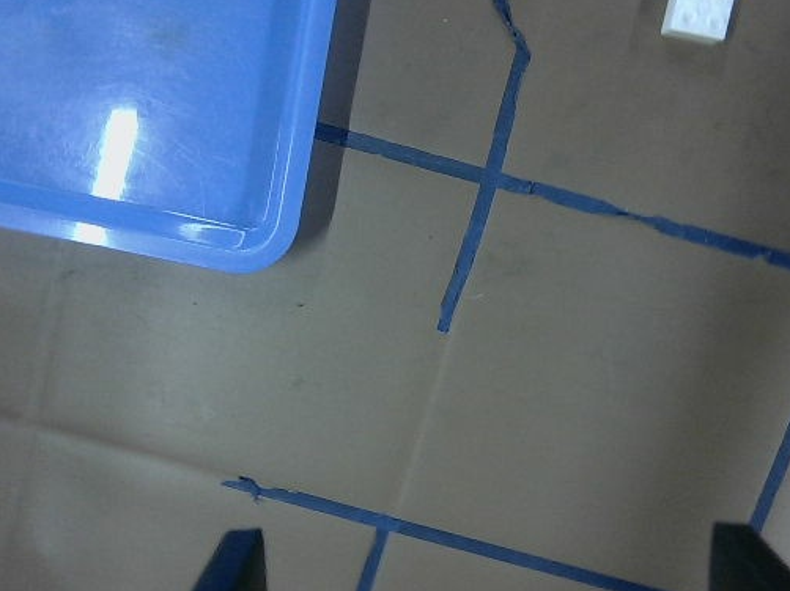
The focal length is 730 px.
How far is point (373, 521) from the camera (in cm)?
49.0
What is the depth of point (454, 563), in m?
0.494
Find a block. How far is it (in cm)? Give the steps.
Location: (701, 0)
Edges: (669, 1), (730, 15)
Size in pixels = sqrt((730 - 669)^2 + (15 - 1)^2) = 63 px
Actual size ≈ 3.5 cm
Depth = focal length * actual size / size in pixels = 730 * 3.5 / 63 = 40.6 cm
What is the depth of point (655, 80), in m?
0.436
